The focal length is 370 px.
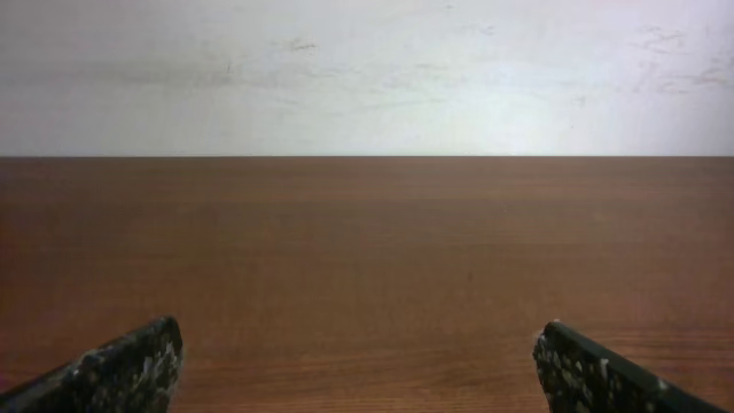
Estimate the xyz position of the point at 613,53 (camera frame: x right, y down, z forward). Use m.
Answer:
(0.384, -0.242, 0.578)

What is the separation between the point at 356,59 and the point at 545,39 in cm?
28.9

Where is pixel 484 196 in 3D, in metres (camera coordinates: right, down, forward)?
(0.165, -0.016, 0.527)

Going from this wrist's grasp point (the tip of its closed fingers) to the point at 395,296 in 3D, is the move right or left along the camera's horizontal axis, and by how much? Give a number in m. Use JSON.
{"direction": "right", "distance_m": 0.027}

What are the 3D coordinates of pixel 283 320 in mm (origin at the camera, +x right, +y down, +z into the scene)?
(-73, 98, 324)

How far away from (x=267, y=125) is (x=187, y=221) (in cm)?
22.1

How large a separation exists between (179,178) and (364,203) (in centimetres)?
28.3

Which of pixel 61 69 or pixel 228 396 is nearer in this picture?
pixel 228 396

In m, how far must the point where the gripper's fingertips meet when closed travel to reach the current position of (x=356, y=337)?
0.228

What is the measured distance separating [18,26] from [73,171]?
20.4 centimetres

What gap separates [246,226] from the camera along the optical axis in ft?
1.467

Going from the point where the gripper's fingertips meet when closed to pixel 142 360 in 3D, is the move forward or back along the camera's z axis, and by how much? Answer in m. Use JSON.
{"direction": "back", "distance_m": 0.017}

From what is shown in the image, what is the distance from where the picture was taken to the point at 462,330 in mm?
319

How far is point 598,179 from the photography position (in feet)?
1.917

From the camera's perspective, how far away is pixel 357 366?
28.7cm

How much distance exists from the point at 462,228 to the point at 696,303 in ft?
0.767

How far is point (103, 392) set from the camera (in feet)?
0.221

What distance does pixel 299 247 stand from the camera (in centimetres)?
41.6

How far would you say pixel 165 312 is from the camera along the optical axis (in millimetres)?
328

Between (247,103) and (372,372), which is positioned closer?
(372,372)

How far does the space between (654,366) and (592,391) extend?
29.7cm

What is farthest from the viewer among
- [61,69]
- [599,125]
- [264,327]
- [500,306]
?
[599,125]

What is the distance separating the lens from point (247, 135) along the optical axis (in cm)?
61.0

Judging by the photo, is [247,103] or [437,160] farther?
[437,160]

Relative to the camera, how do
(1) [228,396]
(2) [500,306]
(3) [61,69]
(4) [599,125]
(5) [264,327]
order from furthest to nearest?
(4) [599,125] → (3) [61,69] → (2) [500,306] → (5) [264,327] → (1) [228,396]

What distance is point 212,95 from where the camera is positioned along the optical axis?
1.887 ft

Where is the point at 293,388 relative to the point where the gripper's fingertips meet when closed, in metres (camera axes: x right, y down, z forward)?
(-0.053, 0.098, 0.174)
